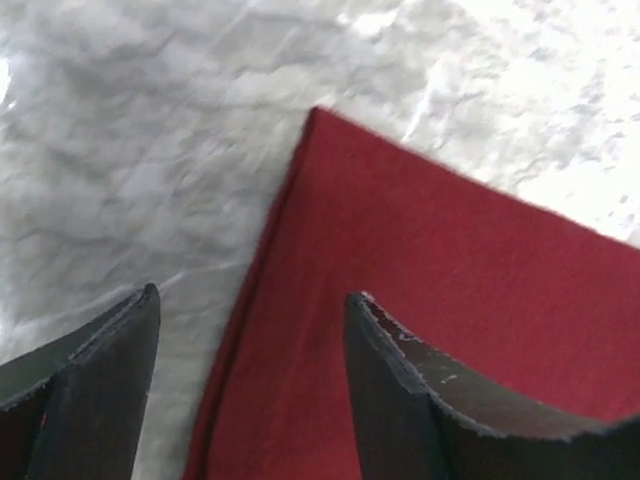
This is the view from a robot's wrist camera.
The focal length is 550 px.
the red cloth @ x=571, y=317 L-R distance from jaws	right 12.0 centimetres
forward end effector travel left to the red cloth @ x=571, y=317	2.9 centimetres
